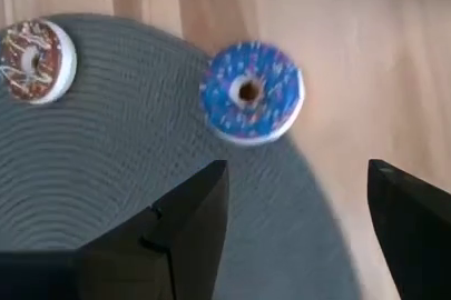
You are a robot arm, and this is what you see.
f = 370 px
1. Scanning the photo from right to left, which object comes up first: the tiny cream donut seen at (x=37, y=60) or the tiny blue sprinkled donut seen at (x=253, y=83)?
The tiny blue sprinkled donut.
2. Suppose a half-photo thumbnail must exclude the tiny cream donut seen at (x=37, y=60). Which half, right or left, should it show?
Right.
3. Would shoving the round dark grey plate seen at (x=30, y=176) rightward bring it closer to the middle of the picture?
Yes.
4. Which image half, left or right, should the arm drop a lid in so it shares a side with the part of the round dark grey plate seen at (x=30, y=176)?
Left.
